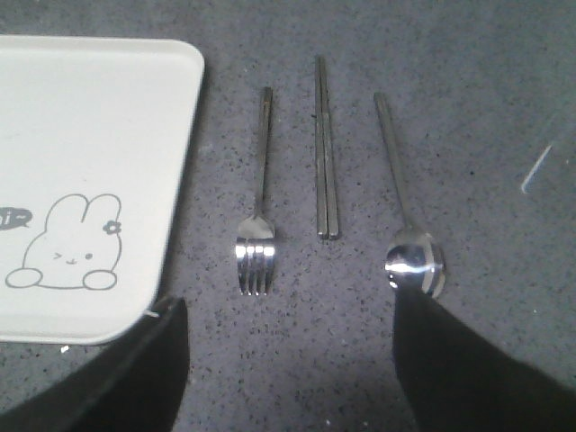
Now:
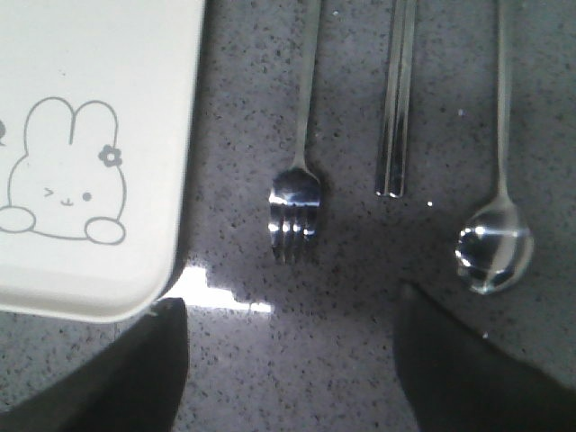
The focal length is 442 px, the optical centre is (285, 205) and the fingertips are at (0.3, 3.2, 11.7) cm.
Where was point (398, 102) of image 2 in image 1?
[326, 179]
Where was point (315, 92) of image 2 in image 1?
[268, 178]
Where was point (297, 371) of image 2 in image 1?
[265, 385]
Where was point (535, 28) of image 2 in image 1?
[411, 137]
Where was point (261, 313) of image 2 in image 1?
[231, 337]
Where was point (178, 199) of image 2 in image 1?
[163, 251]
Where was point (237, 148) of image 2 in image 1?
[211, 216]
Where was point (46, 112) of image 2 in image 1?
[66, 203]
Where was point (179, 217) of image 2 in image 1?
[163, 263]
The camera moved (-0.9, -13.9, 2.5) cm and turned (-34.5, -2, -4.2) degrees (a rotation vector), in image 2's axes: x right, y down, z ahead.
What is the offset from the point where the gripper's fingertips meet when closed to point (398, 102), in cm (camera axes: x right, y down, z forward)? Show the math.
Match in image 1: (326, 179)
Lens distortion: small
Without the rotation = (326, 179) rotated by (34.5, 2, 4.2) degrees = (369, -134)
Parallax in y = -134 − 102 = -236 px
Pixels from centre = -134 − 205 = -339 px
Depth = (focal length × move down − pixels from centre × move ahead) / parallax = (442 × (-13.9) − (-339) × 2.5) / (-236) = (-6143.8 − (-847.5)) / (-236) = -5296.3 / (-236) = 22.4 cm
Right of the camera = (x − centre x) × depth / focal length = (398 − 285) × 22.4 / 442 = 5.7 cm
Down from the camera = (y − centre y) × depth / focal length = (102 − 205) × 22.4 / 442 = -5.2 cm
From the fingertips = (right, down, depth) − fingertips = (5.7, -5.2, 22.4) − (0.3, 3.2, 11.7) = (5.4, -8.4, 10.7) cm
Would closing now pinch that exact spot? no
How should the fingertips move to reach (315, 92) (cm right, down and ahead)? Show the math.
Match in image 1: (268, 178)
Lens distortion: small
Without the rotation = (268, 178) rotated by (34.5, 2, 4.2) degrees = (296, -141)
Parallax in y = -141 − 92 = -233 px
Pixels from centre = -141 − 205 = -346 px
Depth = (focal length × move down − pixels from centre × move ahead) / parallax = (442 × (-13.9) − (-346) × 2.5) / (-233) = (-6143.8 − (-865)) / (-233) = -5278.8 / (-233) = 22.7 cm
Right of the camera = (x − centre x) × depth / focal length = (315 − 285) × 22.7 / 442 = 1.5 cm
Down from the camera = (y − centre y) × depth / focal length = (92 − 205) × 22.7 / 442 = -5.8 cm
From the fingertips = (right, down, depth) − fingertips = (1.5, -5.8, 22.7) − (0.3, 3.2, 11.7) = (1.2, -9.0, 11.0) cm
Would closing now pinch that exact spot? no
